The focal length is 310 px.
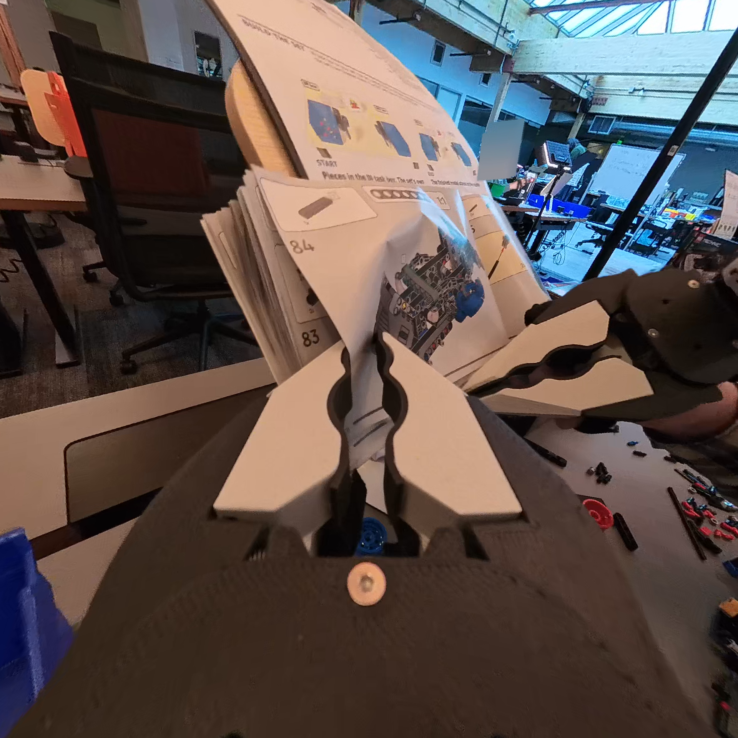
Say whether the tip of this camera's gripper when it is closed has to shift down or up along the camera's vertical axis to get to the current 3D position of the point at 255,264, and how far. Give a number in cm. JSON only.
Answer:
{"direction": "up", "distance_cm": 2.7}

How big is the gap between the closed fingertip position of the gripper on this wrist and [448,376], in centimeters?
6.3

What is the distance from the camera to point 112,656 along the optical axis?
0.139 ft

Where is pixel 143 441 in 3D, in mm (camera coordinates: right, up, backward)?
(-240, -77, -329)

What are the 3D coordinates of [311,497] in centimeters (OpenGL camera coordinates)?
(-1.2, -2.8, -6.7)

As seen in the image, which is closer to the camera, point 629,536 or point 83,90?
point 629,536

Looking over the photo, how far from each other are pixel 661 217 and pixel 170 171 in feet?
19.670

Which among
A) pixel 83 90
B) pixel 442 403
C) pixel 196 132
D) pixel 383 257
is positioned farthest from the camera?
pixel 196 132

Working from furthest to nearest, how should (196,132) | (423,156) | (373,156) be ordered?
1. (196,132)
2. (423,156)
3. (373,156)

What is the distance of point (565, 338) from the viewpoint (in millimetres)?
186

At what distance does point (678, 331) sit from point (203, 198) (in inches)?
48.62

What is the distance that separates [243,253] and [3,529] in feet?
1.044

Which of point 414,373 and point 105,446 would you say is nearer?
point 414,373

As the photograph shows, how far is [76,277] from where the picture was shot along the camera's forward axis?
1.924 meters

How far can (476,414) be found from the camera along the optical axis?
3.46 inches

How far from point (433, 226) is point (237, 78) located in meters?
0.122

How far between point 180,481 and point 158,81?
1.131 meters

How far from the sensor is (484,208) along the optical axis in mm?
277

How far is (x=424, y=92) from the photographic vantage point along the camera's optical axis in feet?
1.108

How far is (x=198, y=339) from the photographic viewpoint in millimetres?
1644

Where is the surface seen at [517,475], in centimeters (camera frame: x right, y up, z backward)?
(3.4, -2.4, -7.1)

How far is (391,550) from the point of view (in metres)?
0.285

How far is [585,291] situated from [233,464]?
21.8 centimetres

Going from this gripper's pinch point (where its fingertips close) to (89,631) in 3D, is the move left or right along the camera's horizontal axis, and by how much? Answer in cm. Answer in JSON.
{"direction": "left", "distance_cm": 4.3}

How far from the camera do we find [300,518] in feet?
0.218

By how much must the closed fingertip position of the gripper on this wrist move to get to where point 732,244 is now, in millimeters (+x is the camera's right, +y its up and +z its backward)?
(1510, 501, -1133)

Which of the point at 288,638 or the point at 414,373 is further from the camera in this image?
the point at 414,373
